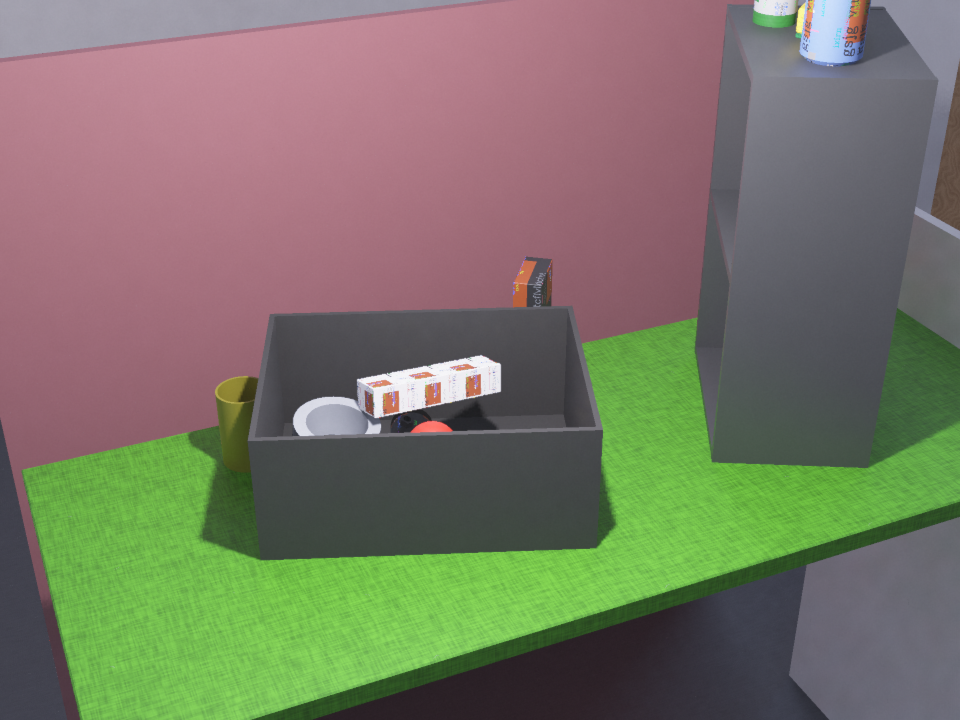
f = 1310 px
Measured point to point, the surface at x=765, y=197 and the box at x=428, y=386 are 0.46 m apart.
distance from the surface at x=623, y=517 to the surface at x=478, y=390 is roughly 0.24 m
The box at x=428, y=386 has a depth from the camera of 1.60 m.
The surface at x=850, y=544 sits 1.60 m from the camera.
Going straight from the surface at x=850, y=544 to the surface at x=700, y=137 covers 0.98 m.
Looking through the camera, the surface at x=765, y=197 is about 1.53 m away.
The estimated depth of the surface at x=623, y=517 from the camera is 1.62 m.
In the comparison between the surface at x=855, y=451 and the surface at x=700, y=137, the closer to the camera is the surface at x=855, y=451.
